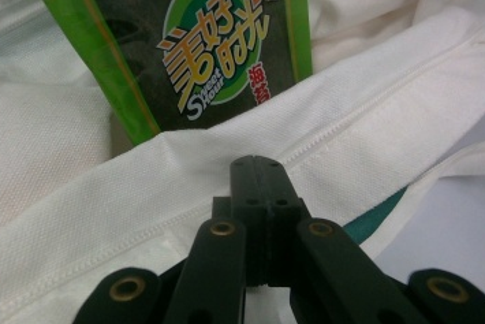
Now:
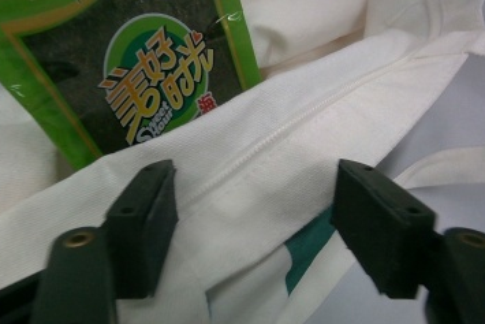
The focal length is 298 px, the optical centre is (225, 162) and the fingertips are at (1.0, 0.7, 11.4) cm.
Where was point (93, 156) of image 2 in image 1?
[147, 123]
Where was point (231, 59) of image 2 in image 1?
[285, 28]
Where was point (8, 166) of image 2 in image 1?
[66, 130]
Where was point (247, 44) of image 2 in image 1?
[304, 14]
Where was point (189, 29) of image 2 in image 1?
out of view
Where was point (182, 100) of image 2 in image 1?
[234, 68]
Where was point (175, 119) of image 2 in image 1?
[225, 88]
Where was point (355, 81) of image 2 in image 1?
[417, 68]
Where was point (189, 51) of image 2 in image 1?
[246, 15]
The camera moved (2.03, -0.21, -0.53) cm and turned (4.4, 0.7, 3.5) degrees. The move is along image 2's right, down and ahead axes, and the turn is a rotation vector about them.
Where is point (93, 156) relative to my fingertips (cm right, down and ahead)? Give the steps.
Match in image 1: (147, 123)
Lens distortion: small
With the camera's turn undone = (147, 123) rotated by (-4.4, -0.7, -3.5) degrees = (142, 151)
Shift in x = 142 - 93 = 49 px
Pixels from centre = 142 - 225 = -83 px
Depth = (focal length * move right - pixels from centre * move ahead) / shift = (298 * 2.03 - (-83) * (-0.53)) / 49 = (604.94 - 43.99) / 49 = 560.95 / 49 = 11.4 cm
Right of the camera = (x - centre x) * depth / focal length = (93 - 225) * 11.4 / 298 = -5.0 cm
Down from the camera = (y - centre y) * depth / focal length = (156 - 162) * 11.4 / 298 = -0.2 cm
Offset = (right, down, depth) - fingertips = (-5.0, -0.2, 11.4) - (1.0, 0.7, 11.4) = (-6.0, -0.9, 0.0) cm
Is that point where the fingertips would close? no
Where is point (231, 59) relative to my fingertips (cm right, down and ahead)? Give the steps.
Match in image 1: (285, 28)
Lens distortion: small
With the camera's turn undone = (285, 28) rotated by (-4.4, -0.7, -3.5) degrees = (272, 52)
Shift in x = 272 - 231 = 41 px
Pixels from centre = 272 - 225 = 47 px
Depth = (focal length * move right - pixels from centre * move ahead) / shift = (298 * 2.03 - 47 * (-0.53)) / 41 = (604.94 - (-24.91)) / 41 = 629.85 / 41 = 15.4 cm
Right of the camera = (x - centre x) * depth / focal length = (231 - 225) * 15.4 / 298 = 0.3 cm
Down from the camera = (y - centre y) * depth / focal length = (59 - 162) * 15.4 / 298 = -5.3 cm
Offset = (right, down, depth) - fingertips = (0.3, -5.3, 15.4) - (1.0, 0.7, 11.4) = (-0.7, -6.0, 4.0) cm
Is that point where the fingertips would close? no
